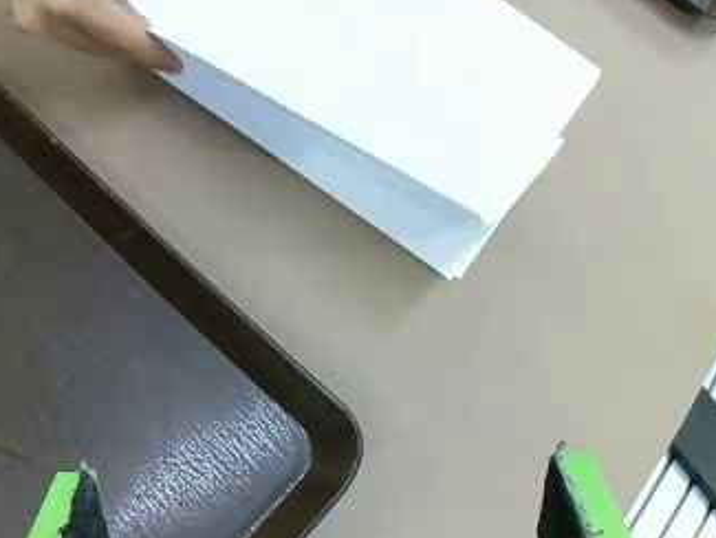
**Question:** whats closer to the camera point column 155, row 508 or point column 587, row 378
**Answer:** Point column 155, row 508 is nearer the lens.

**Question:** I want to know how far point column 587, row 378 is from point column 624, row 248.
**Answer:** They're about 9.7cm apart.

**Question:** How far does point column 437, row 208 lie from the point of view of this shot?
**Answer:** Estimated at 50.0cm.

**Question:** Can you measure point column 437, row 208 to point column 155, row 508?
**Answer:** Somewhere around 24.8cm.

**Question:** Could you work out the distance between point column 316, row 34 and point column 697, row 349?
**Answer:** They're about 33.6cm apart.

